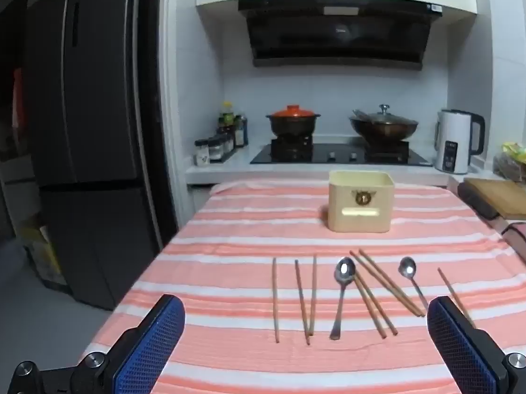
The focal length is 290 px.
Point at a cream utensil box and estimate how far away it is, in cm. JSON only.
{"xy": [360, 198], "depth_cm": 68.7}
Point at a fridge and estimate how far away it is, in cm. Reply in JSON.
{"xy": [104, 200], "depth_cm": 108.0}
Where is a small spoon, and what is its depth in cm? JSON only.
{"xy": [344, 272], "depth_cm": 54.4}
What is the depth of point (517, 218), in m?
0.62
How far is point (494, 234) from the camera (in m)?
0.66
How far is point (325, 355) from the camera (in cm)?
37.9
